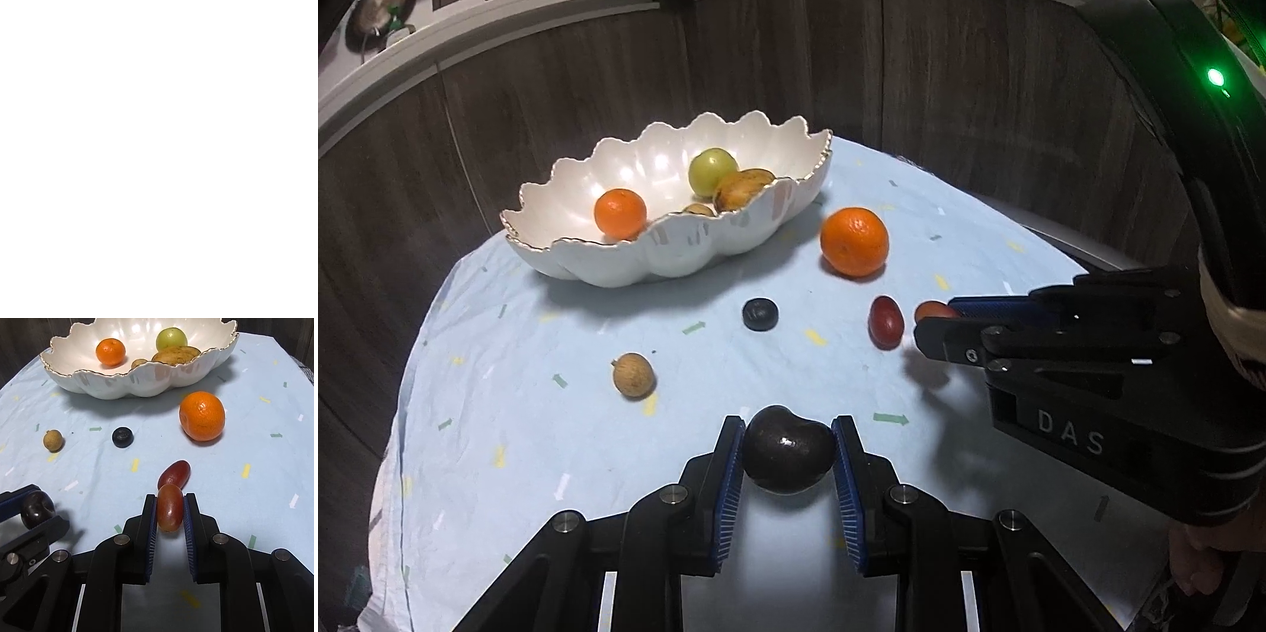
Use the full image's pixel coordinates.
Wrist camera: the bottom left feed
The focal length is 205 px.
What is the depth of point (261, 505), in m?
0.14
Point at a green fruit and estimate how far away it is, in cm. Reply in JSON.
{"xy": [171, 338], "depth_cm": 26.4}
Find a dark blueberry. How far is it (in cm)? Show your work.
Position in the image: (123, 436)
Endpoints: (113, 442), (132, 432)
Apparent span = √((132 - 113)² + (442 - 432)²) = 21 px
True span ≈ 2.1 cm
Distance from the camera = focal length · true span / apparent span = 205 · 2.1 / 21 = 20.5 cm
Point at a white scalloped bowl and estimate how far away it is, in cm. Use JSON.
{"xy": [113, 385], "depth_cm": 18.7}
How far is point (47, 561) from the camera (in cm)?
6.0
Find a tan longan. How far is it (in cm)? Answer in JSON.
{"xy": [53, 440], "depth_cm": 18.8}
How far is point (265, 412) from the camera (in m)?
0.21
